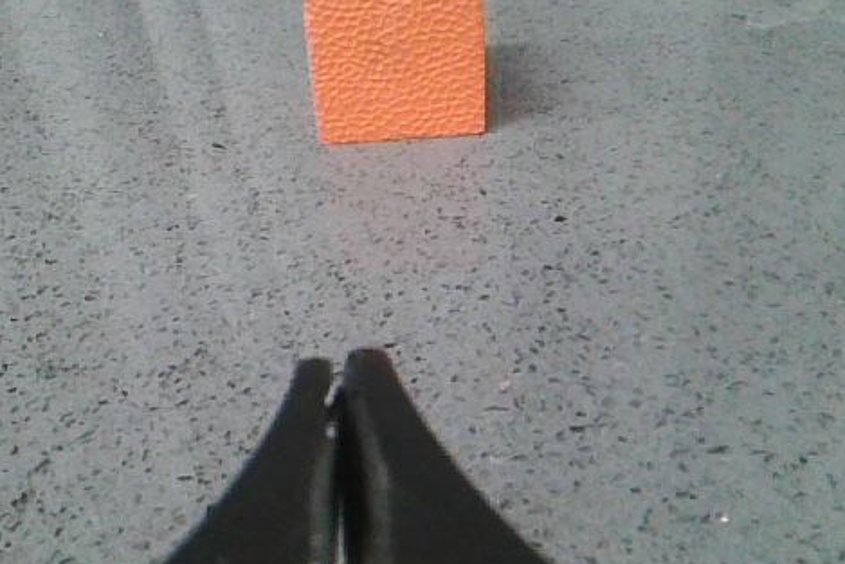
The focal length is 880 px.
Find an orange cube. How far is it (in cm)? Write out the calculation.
Position in the image: (395, 29)
Edges: (306, 37), (483, 25)
Apparent span = √((483 - 306)² + (37 - 25)²) = 177 px
True span ≈ 5.8 cm
Depth = focal length · true span / apparent span = 880 · 5.8 / 177 = 28.8 cm
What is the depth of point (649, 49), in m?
0.361
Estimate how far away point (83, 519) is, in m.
0.186
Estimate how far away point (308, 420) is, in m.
0.093
